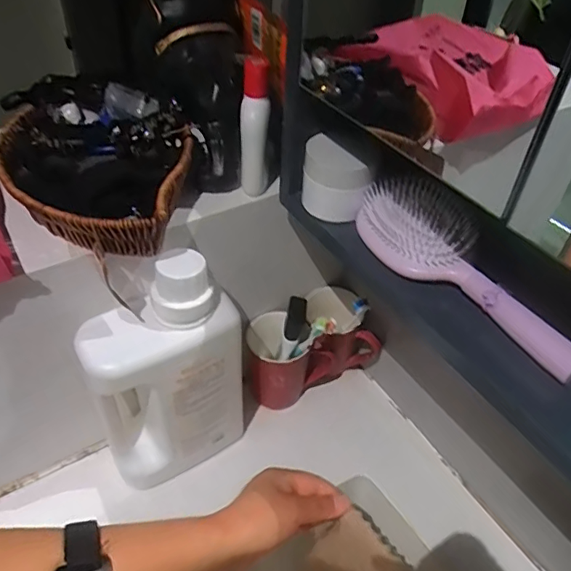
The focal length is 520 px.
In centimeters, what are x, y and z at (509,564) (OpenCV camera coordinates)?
(24.8, 30.9, 58.1)

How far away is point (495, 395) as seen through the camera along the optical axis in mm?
621

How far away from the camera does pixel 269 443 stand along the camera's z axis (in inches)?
27.35

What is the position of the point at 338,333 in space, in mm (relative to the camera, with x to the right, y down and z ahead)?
(67, 60, 665)

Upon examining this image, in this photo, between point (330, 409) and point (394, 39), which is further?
point (394, 39)

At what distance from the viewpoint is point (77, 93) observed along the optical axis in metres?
0.586

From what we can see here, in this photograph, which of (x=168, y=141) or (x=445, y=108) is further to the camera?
(x=445, y=108)

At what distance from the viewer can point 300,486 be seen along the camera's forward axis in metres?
0.467

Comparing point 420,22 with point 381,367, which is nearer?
point 381,367

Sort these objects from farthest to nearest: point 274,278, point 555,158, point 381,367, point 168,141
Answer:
1. point 555,158
2. point 381,367
3. point 274,278
4. point 168,141

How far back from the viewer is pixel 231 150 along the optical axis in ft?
1.799

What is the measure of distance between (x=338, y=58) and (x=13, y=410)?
59.3 cm

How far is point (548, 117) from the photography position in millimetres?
271

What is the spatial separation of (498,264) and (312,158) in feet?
0.634

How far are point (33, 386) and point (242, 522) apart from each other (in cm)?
28.3

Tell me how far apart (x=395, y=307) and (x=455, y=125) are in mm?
248

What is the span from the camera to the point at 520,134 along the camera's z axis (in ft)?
2.358

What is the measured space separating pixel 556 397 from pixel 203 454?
1.332ft

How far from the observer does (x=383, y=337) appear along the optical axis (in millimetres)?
707

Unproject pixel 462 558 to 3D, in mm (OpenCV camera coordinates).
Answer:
(198, 305, 586)

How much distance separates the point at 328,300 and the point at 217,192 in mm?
240

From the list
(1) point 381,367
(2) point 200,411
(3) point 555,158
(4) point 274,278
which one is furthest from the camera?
(3) point 555,158

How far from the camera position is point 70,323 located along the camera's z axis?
0.517m
